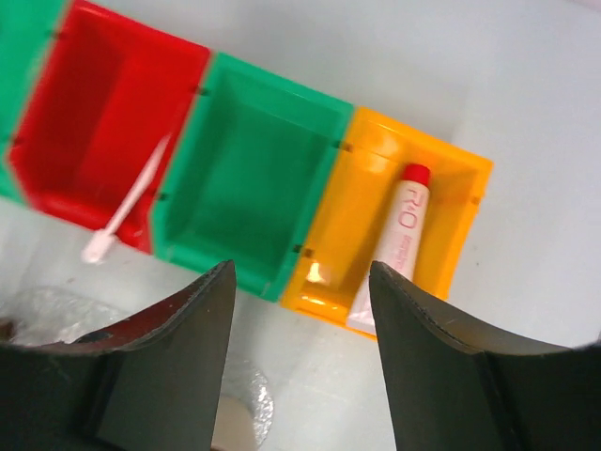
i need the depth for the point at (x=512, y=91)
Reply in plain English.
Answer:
I'd estimate 369 mm.
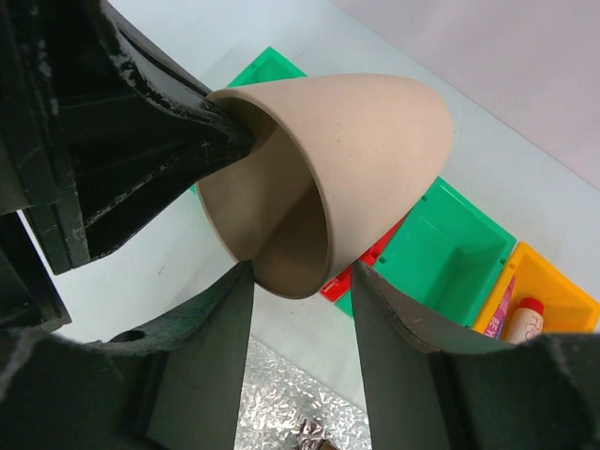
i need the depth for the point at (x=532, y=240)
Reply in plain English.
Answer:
I'd estimate 508 mm.
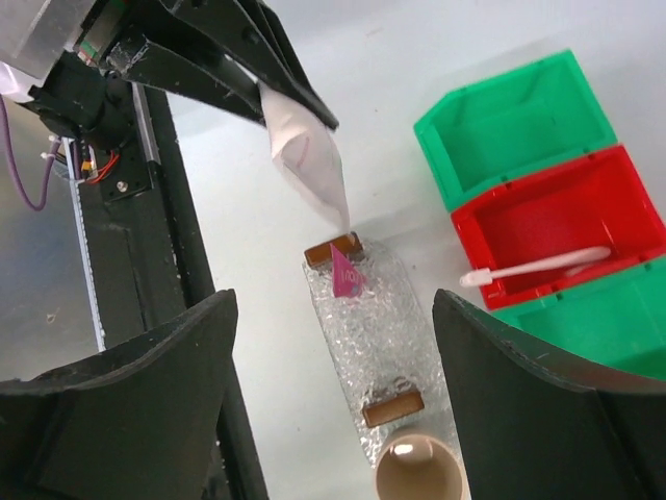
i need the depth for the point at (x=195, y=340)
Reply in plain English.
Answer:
I'd estimate 107 mm.
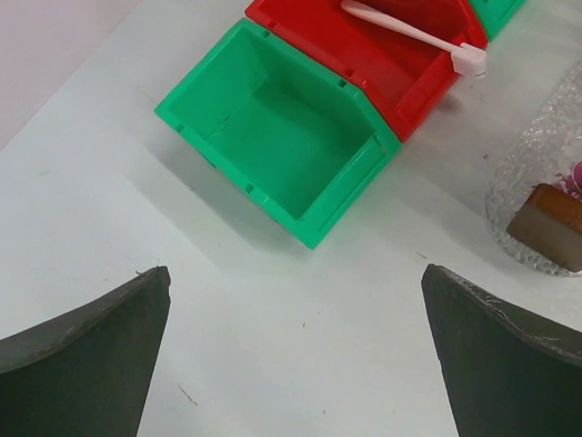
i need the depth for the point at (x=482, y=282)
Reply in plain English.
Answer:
I'd estimate 350 mm.
